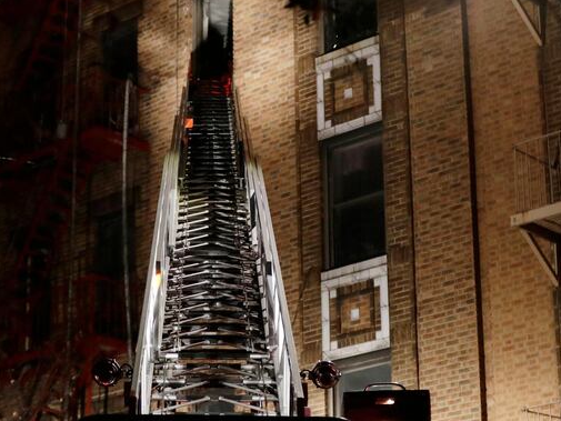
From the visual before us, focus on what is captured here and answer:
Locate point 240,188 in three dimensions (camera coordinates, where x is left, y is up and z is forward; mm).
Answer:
(585, 325, 20084)

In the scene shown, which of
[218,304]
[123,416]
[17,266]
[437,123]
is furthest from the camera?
[17,266]

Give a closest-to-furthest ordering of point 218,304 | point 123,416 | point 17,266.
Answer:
point 123,416, point 218,304, point 17,266

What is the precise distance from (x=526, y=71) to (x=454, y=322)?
3.43 m

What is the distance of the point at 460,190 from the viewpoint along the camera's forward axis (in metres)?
18.3

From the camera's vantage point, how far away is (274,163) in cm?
2120

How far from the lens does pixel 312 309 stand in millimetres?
19714

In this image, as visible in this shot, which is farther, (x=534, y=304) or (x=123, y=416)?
(x=534, y=304)

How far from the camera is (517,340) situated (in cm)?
1706

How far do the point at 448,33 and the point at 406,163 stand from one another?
1908 mm

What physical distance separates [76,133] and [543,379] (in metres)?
9.62

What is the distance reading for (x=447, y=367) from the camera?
1771cm

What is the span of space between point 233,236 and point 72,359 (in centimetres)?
448

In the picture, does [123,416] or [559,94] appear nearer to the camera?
[123,416]

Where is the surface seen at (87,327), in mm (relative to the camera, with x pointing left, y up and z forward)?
(3051, -1841, 21612)

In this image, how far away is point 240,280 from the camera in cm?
1661

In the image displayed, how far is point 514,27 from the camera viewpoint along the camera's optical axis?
18447 mm

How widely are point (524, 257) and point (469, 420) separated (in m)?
2.15

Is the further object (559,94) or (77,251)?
(77,251)

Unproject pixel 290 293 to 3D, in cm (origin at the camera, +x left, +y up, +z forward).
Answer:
(-15, -122, 2010)

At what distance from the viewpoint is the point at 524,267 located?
56.5 feet

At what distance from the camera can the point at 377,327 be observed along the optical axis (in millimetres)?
18846

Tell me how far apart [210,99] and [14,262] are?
4.52m
